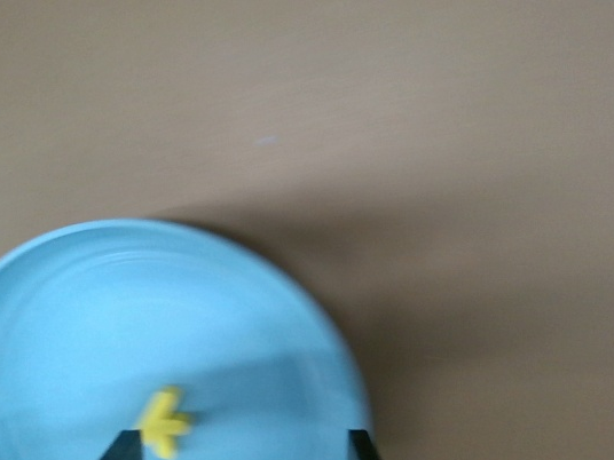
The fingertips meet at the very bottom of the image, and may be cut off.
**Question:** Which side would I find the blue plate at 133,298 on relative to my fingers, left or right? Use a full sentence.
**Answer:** From the hand's current position, the blue plate at 133,298 is to the left.

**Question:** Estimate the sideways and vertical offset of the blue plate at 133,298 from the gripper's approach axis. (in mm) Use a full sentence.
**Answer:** To line the gripper up with the blue plate at 133,298 in its own frame, it should move 55mm to the left and 50mm up.

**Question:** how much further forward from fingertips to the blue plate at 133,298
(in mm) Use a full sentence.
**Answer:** Ignoring sideways offset, the blue plate at 133,298 is ahead of the fingertips along the gripper's axis by 48mm.

